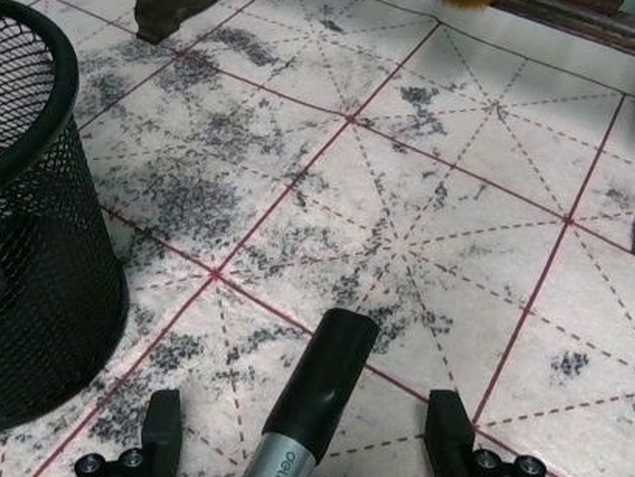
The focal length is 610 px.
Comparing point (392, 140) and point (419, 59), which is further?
point (419, 59)

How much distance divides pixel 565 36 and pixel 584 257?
156 millimetres

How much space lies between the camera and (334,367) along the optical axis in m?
0.186

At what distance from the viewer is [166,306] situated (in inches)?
8.47

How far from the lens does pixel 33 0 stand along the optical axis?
1.099 feet

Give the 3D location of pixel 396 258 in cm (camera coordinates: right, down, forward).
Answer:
(3.0, 0.8, 23.4)

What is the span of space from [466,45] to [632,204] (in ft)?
0.397

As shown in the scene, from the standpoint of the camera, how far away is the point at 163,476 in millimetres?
147

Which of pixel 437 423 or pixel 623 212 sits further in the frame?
pixel 623 212

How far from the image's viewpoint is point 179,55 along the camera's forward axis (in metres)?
0.308

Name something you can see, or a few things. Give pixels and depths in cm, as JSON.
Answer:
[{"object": "nearby pen holder", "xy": [17, 311], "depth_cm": 15.6}, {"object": "marker", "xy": [319, 379], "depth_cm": 18.3}]

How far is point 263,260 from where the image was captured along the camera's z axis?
23.0 centimetres

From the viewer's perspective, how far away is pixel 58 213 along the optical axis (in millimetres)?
154

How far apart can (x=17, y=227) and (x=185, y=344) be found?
80 millimetres

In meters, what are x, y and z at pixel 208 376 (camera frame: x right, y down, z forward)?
(-0.036, 0.045, 0.200)

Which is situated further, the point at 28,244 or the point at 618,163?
the point at 618,163

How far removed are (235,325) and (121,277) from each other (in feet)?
0.147

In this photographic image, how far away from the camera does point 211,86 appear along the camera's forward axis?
0.293 meters
